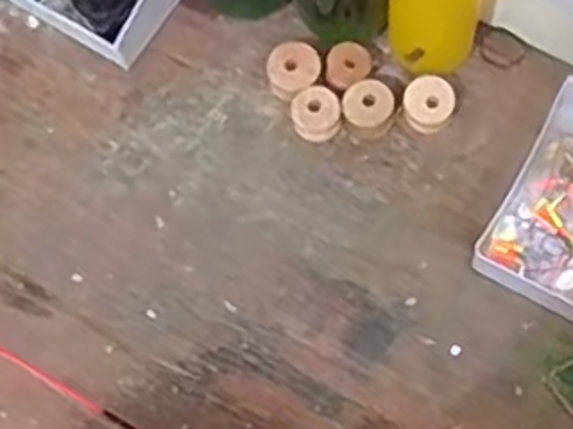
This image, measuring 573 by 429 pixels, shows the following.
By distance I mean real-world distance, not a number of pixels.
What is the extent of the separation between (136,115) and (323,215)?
144 mm

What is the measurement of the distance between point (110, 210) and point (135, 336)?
0.086 metres

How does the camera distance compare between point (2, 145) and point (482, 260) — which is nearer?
point (482, 260)

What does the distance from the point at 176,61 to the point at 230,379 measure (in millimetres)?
224

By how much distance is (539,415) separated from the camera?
621 mm

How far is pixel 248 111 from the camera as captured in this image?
2.277 ft

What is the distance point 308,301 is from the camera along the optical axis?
0.652 metres

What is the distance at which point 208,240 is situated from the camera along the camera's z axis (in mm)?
668

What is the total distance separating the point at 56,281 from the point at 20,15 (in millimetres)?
191

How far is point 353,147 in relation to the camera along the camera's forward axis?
2.227 feet

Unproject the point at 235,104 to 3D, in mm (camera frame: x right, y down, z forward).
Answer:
(-33, -74, 696)

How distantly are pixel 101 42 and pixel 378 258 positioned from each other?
0.236 metres

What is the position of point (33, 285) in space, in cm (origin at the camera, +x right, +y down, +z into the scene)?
(-16.0, 4.5, 67.2)

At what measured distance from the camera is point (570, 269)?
63.5 cm

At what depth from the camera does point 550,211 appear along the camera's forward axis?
642mm

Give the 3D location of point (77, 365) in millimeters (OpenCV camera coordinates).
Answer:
(-128, 94, 652)

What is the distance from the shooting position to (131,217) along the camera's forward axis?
676 millimetres

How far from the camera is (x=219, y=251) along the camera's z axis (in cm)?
66.6

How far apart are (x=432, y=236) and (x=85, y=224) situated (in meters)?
0.225
